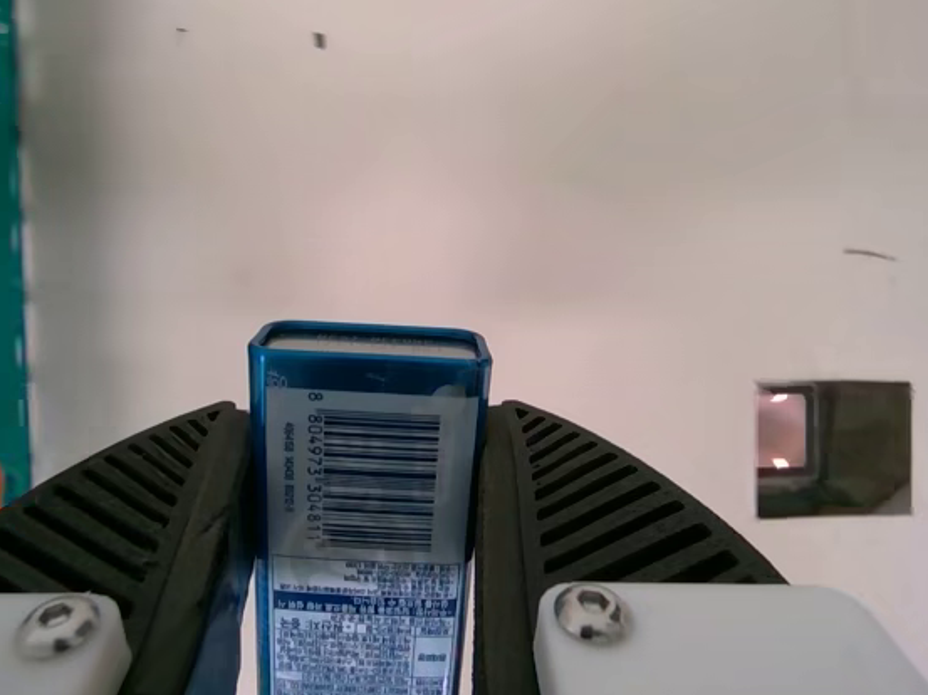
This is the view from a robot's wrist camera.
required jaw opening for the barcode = 19 mm
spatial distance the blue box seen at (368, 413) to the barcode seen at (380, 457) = 8 mm
